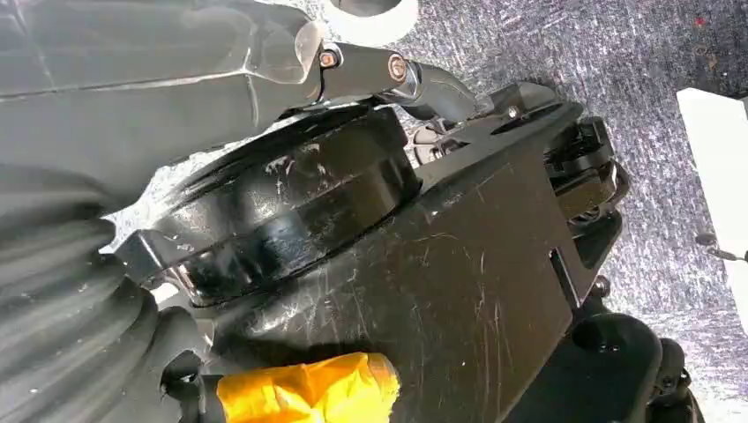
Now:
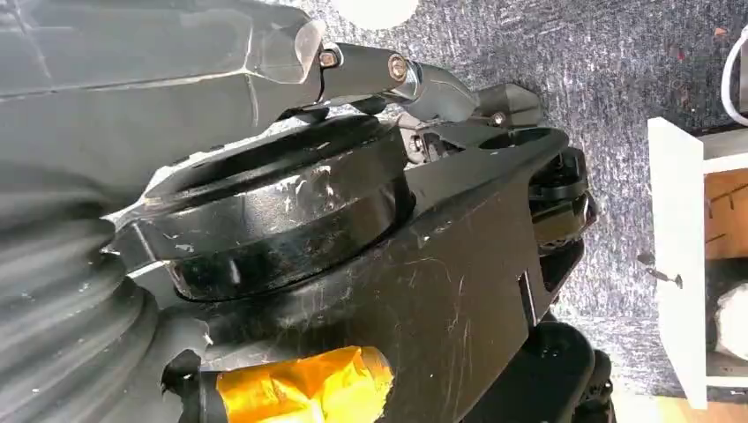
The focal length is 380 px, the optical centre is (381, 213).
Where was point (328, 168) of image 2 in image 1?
[317, 146]
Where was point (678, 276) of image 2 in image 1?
[747, 253]
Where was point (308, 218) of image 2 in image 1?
[302, 200]
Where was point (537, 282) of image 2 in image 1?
[573, 259]
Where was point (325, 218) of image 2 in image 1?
[321, 199]
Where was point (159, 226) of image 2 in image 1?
[159, 229]
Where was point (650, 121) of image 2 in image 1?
[679, 93]
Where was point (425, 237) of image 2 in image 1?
[433, 212]
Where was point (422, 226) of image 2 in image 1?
[429, 202]
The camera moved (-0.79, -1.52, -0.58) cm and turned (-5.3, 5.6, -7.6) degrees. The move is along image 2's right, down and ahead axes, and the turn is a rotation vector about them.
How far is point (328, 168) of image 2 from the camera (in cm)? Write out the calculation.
In image 1: (317, 146)
Lens distortion: small
With the camera's turn undone = (317, 146) rotated by (5.3, -5.6, 7.6) degrees = (289, 96)
Disparity in y = 96 - 168 = -72 px
Pixels from centre = 96 - 213 = -117 px
Depth = (focal length * move down - pixels from centre * move ahead) / disparity = (380 * (-1.52) - (-117) * (-0.58)) / (-72) = (-577.6 - 67.86) / (-72) = -645.46 / (-72) = 9.0 cm
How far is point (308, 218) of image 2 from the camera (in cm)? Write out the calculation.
In image 1: (302, 200)
Lens distortion: small
With the camera's turn undone = (302, 200) rotated by (5.3, -5.6, 7.6) degrees = (266, 151)
Disparity in y = 151 - 218 = -67 px
Pixels from centre = 151 - 213 = -62 px
Depth = (focal length * move down - pixels from centre * move ahead) / disparity = (380 * (-1.52) - (-62) * (-0.58)) / (-67) = (-577.6 - 35.96) / (-67) = -613.56 / (-67) = 9.2 cm
